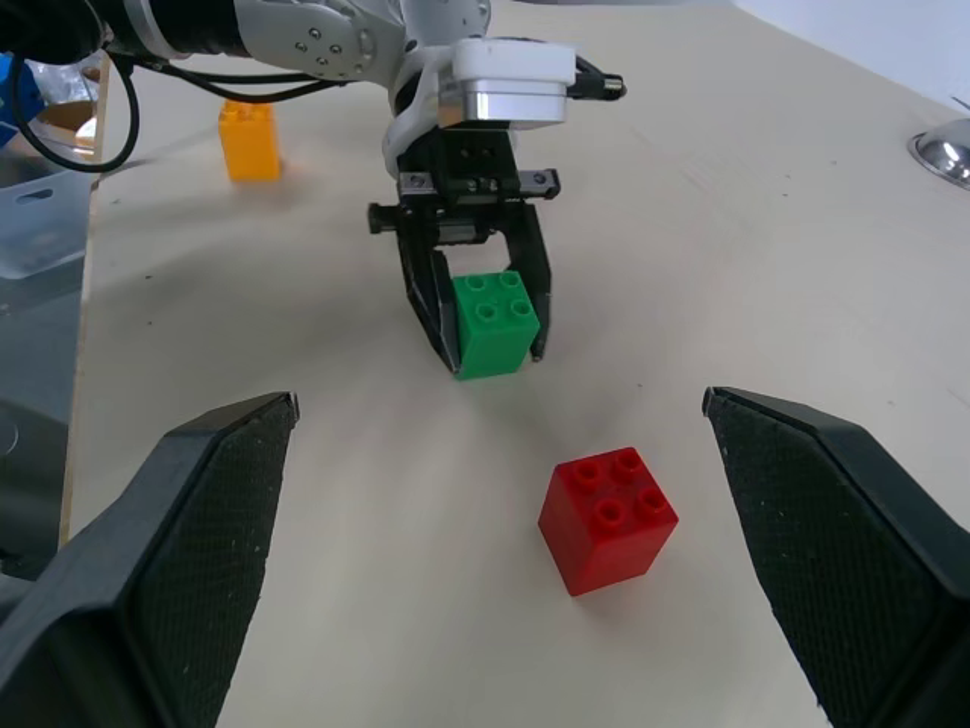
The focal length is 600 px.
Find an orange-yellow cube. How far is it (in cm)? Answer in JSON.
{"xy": [247, 128], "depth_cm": 34.8}
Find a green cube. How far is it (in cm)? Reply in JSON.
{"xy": [496, 317], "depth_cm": 25.1}
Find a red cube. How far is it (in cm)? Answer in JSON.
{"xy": [608, 519], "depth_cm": 18.2}
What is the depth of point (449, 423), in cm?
25.0
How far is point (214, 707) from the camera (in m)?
0.069
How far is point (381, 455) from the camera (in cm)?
23.5
